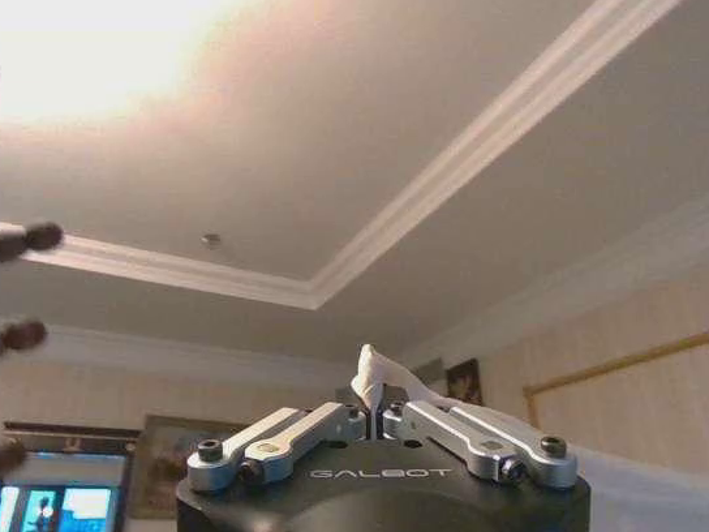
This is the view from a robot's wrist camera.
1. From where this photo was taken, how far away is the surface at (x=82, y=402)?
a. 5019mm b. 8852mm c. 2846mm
c.
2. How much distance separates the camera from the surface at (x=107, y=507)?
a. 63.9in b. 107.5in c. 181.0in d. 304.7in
b.
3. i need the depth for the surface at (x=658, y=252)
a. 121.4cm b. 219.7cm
b.
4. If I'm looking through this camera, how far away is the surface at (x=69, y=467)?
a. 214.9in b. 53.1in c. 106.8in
c.
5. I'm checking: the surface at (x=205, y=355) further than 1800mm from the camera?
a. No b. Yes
b.
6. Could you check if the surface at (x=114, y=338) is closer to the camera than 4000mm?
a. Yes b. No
a.
